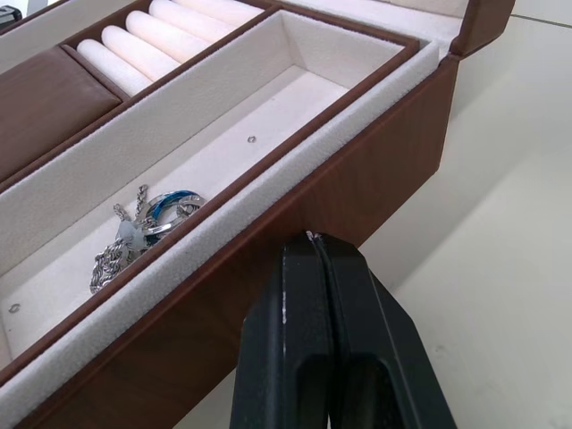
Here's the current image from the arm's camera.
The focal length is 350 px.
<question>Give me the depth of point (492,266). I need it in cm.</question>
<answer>Approx. 12 cm.</answer>
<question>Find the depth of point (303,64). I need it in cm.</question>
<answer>Approx. 17 cm.</answer>
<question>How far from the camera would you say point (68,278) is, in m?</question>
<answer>Approx. 0.14 m.</answer>
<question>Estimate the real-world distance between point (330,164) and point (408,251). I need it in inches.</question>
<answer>Approx. 2 in.</answer>
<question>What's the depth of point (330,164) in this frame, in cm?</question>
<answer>Approx. 9 cm.</answer>
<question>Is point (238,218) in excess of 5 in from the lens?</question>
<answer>Nope.</answer>
